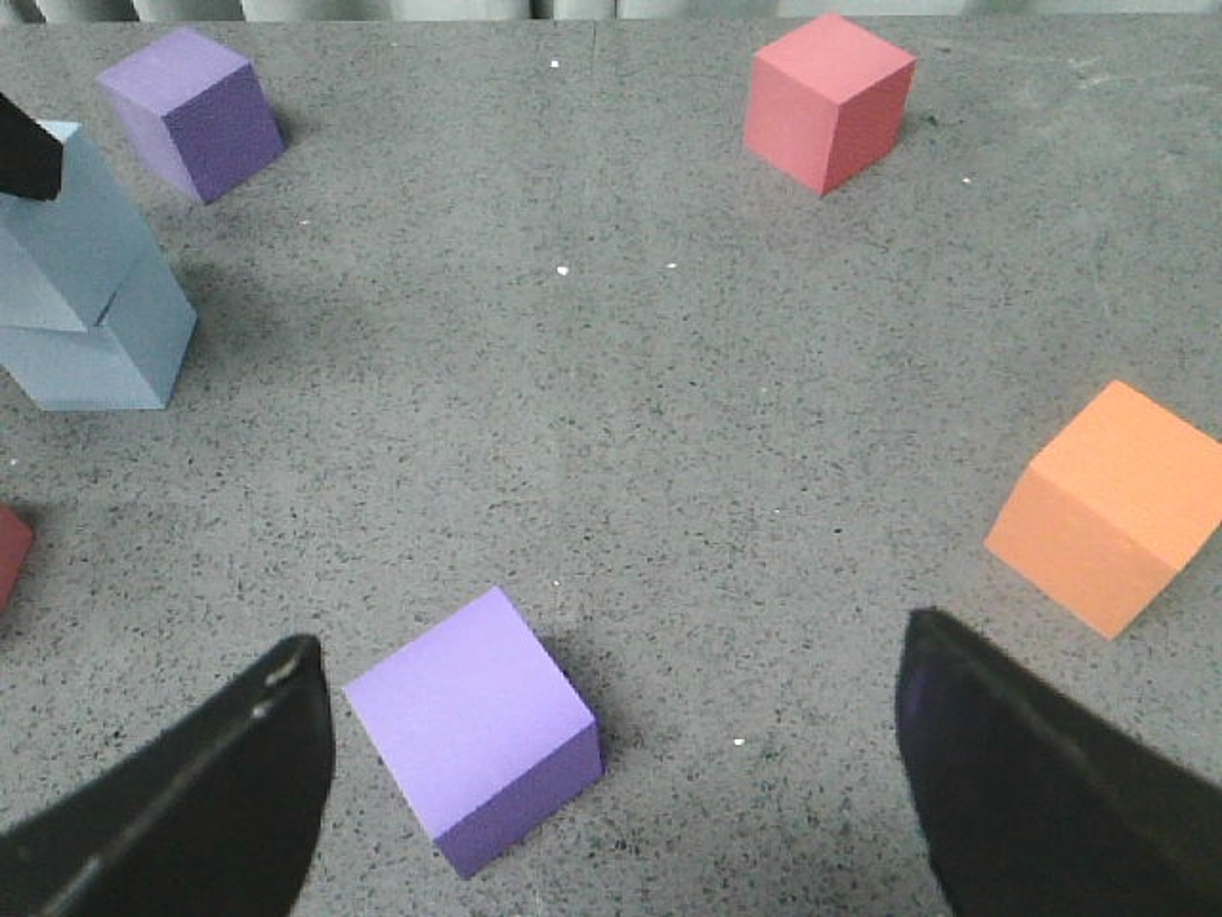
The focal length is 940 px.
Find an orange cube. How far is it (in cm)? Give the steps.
Pixel: (1114, 507)
Edge pixels: (1048, 592), (1181, 420)
Apparent size = √((1181 − 1048)² + (592 − 420)²) = 217 px
True size ≈ 8.2 cm
Distance from the camera = focal length × true size ÷ apparent size = 940 × 8.2 ÷ 217 = 35.5 cm
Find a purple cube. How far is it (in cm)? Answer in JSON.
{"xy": [482, 730], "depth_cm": 29.8}
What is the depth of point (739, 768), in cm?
34.9
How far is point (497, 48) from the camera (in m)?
0.617
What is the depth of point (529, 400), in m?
0.450
